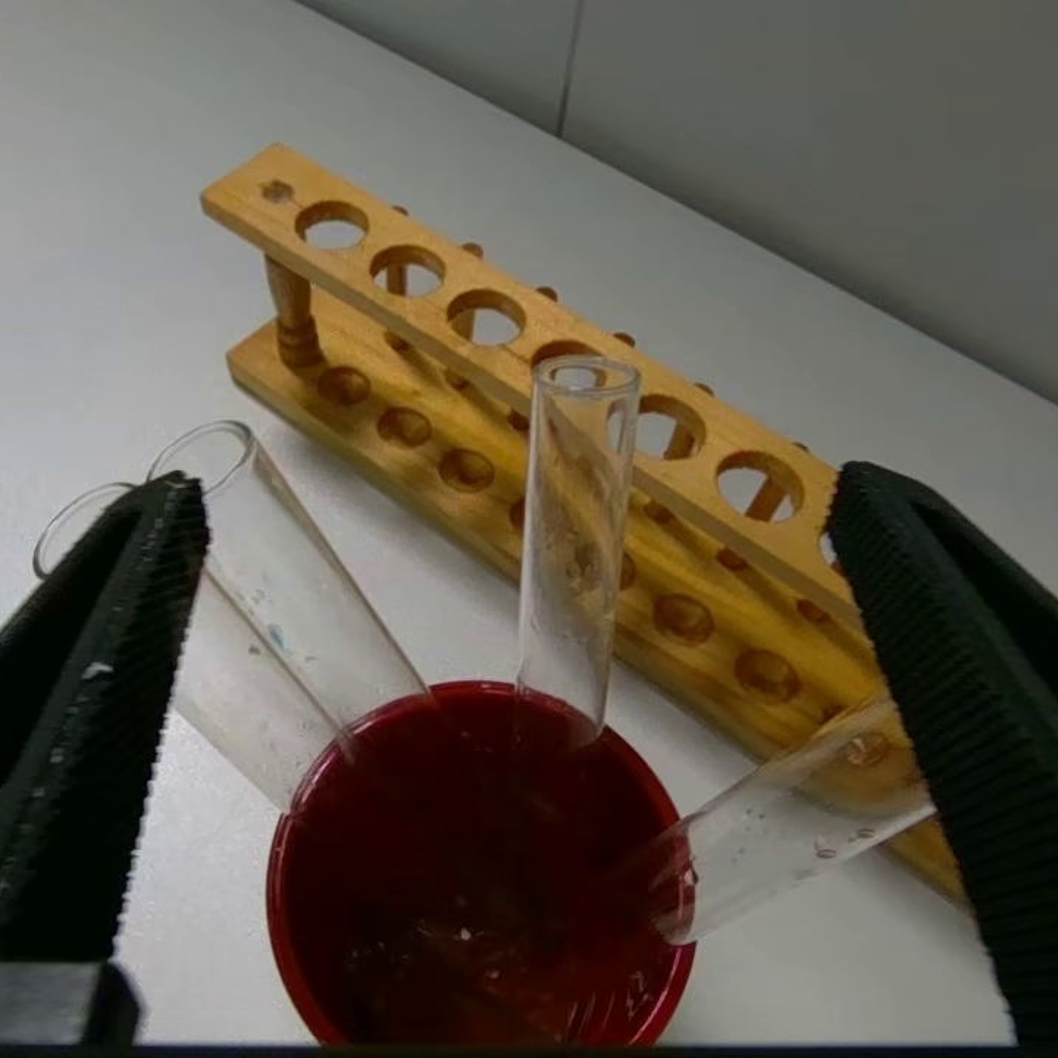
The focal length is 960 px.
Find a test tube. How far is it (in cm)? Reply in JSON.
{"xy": [584, 413], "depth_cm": 15.1}
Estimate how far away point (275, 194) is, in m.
0.299
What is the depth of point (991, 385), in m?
0.392
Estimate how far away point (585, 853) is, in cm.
20.3
